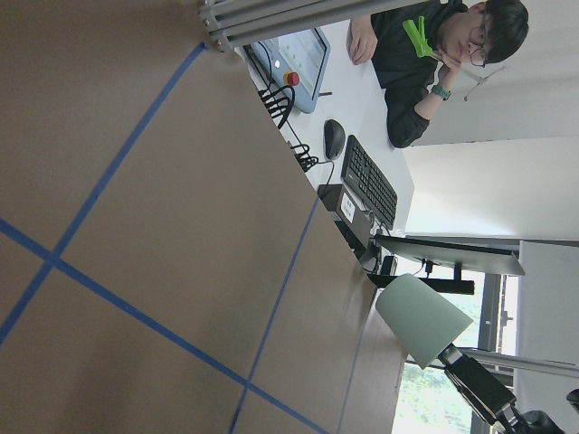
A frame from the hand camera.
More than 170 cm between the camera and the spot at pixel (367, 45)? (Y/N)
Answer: N.
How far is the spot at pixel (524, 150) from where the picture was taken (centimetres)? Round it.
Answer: 222 cm.
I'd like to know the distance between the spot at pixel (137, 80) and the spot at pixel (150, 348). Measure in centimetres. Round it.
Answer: 33 cm.
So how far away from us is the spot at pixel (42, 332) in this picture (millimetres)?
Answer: 418 mm.
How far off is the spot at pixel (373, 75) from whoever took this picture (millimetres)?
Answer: 1407 mm.
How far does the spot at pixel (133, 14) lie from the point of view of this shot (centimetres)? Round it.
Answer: 50 cm.
